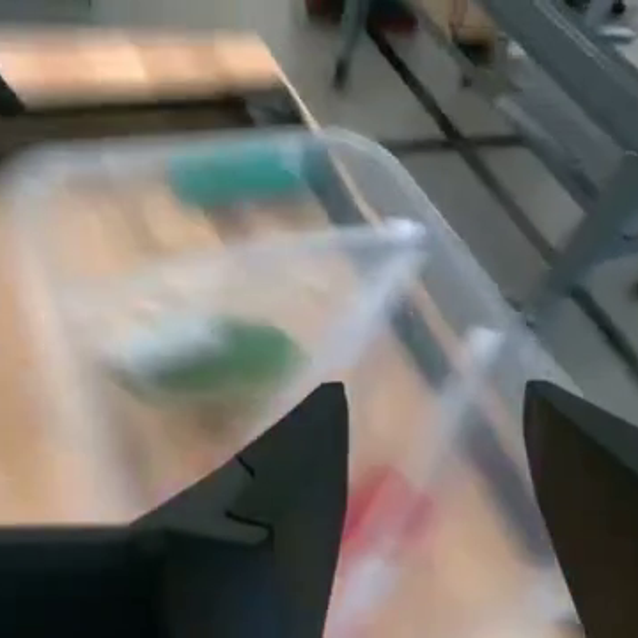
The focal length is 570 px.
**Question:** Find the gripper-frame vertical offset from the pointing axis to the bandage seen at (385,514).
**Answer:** 17.4 cm down

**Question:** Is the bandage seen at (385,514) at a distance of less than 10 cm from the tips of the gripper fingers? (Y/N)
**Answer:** N

